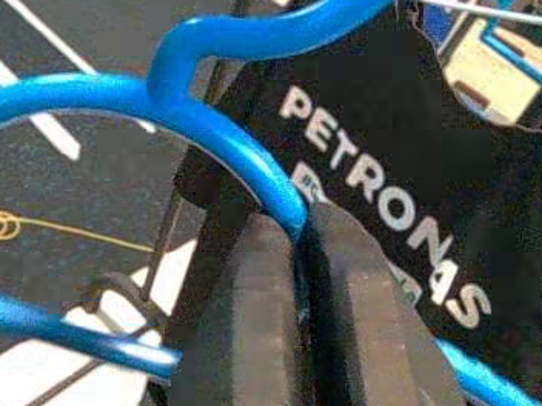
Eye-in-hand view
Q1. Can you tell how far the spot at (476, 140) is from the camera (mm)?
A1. 450 mm

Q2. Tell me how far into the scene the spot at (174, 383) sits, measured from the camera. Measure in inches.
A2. 2.8 in

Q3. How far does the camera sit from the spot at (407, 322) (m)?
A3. 0.072 m

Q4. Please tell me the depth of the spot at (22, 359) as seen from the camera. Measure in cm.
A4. 93.2 cm

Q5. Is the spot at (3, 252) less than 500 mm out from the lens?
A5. no

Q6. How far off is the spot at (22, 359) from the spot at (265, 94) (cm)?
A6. 60.0 cm

